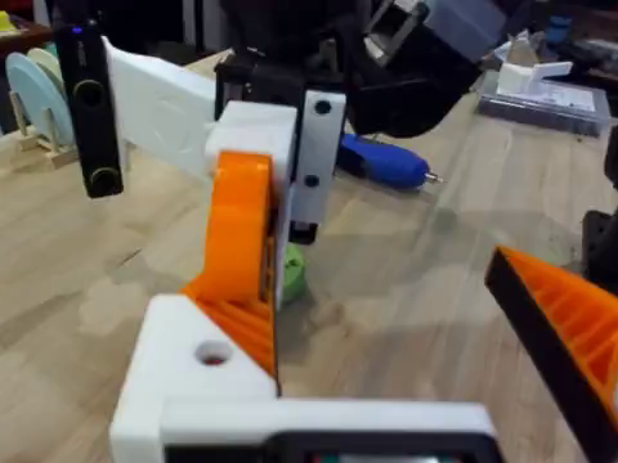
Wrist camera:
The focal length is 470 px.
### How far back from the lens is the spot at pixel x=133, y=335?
About 35.5 centimetres.

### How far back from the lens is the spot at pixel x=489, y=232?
About 52.7 centimetres.

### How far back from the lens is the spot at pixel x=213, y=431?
About 8.7 centimetres.

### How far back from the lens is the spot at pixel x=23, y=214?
About 46.4 centimetres.

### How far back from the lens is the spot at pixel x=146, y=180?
About 54.2 centimetres.

